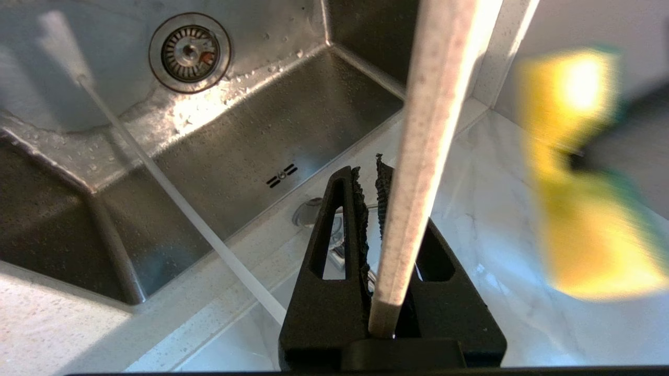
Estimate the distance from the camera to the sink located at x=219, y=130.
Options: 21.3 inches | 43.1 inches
21.3 inches
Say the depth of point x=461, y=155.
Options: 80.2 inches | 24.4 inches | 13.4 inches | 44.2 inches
24.4 inches
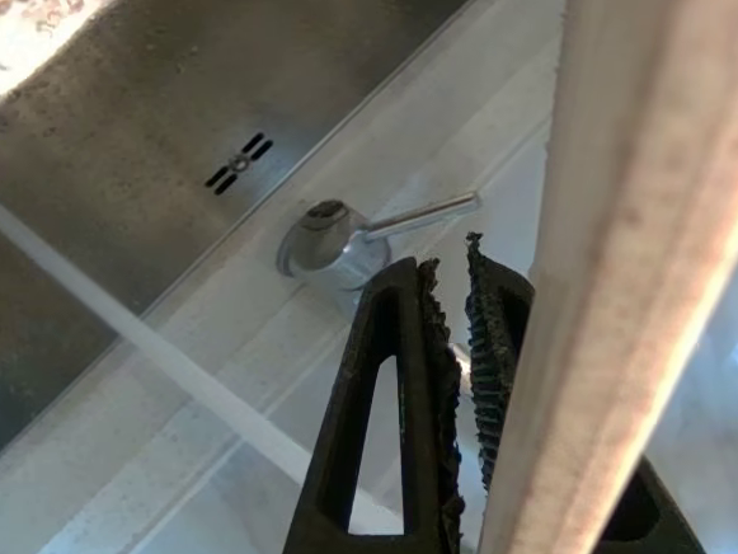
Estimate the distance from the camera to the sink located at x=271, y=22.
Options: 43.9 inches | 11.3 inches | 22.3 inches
22.3 inches
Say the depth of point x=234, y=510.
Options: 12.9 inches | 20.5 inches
20.5 inches
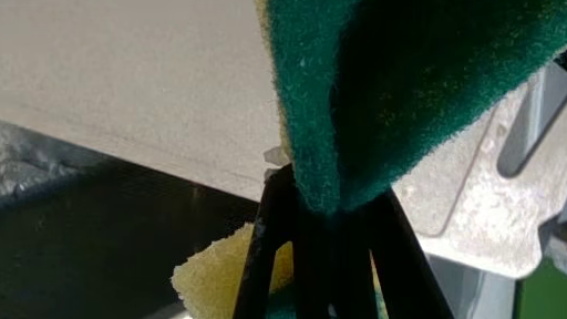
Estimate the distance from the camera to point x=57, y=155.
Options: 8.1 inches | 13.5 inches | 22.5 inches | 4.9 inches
22.5 inches
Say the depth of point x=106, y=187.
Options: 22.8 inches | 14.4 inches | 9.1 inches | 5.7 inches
22.8 inches
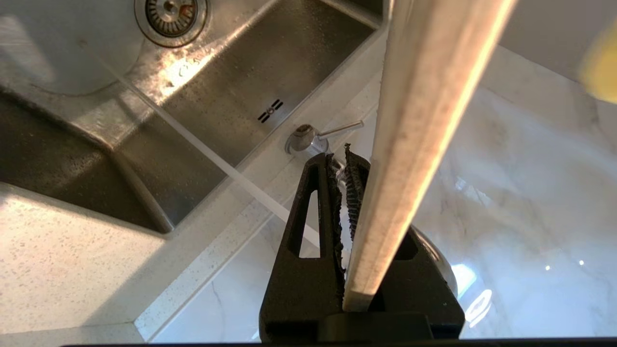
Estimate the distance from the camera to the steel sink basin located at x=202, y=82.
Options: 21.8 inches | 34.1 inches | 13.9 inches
21.8 inches
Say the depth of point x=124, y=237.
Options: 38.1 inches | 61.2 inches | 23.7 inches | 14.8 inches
14.8 inches
